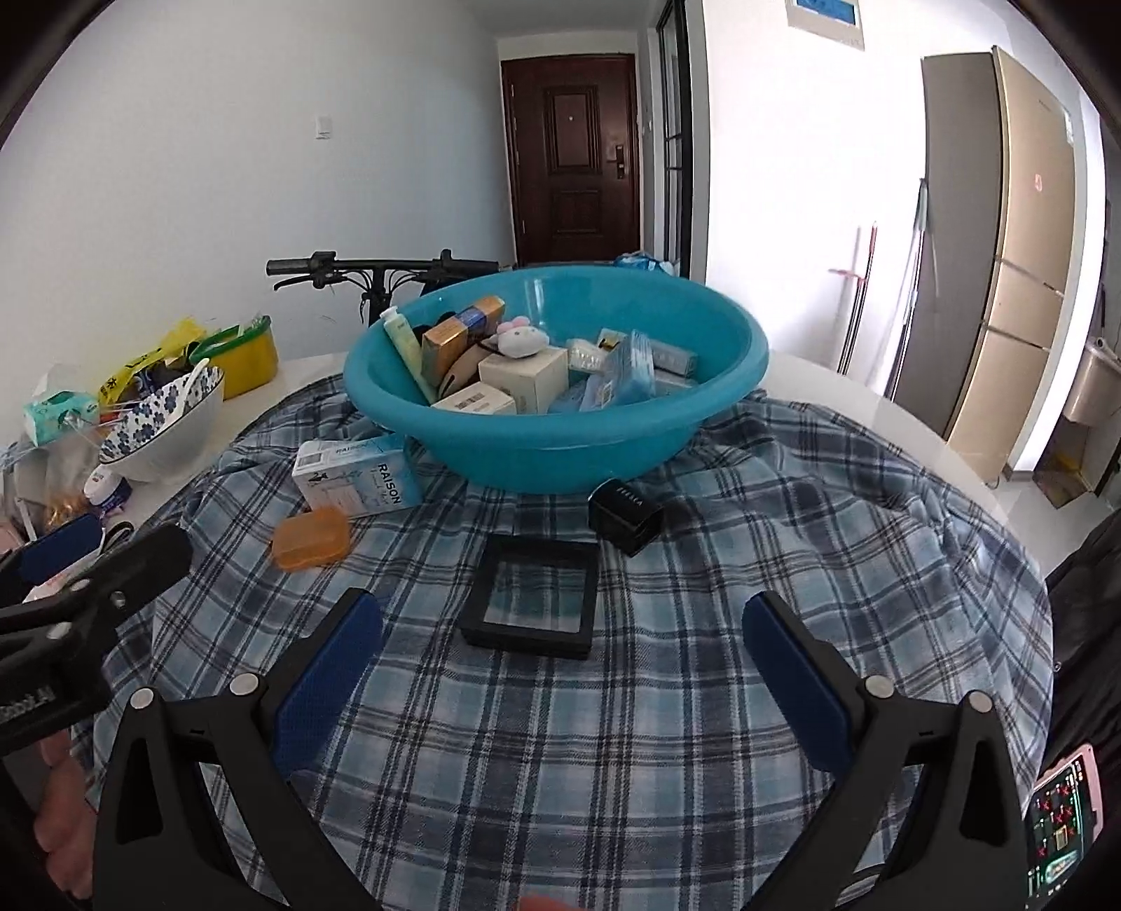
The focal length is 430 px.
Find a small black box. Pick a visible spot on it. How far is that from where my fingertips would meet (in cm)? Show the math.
Where the fingertips would meet: at (561, 587), depth ≈ 12.9 cm
Small black box: at (626, 516), depth ≈ 25.9 cm
Ahead = object depth - fingertip depth = 25.9 - 12.9 = 13.0 cm
Right of the fingertips ≈ 4.0 cm
Down from the fingertips ≈ -0.7 cm
Total distance = sqrt(ahead^2 + right^2 + down^2) = sqrt(13.0^2 + 4.0^2 + (-0.7)^2) = 13.6 cm
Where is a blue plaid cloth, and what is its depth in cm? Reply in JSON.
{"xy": [701, 631], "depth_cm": 21.9}
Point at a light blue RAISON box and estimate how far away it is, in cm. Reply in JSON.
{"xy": [358, 477], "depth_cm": 28.1}
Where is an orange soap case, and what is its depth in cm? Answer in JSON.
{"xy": [310, 538], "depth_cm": 27.0}
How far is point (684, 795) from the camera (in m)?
0.149
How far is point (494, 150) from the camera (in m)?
2.840
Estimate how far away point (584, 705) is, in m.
0.192
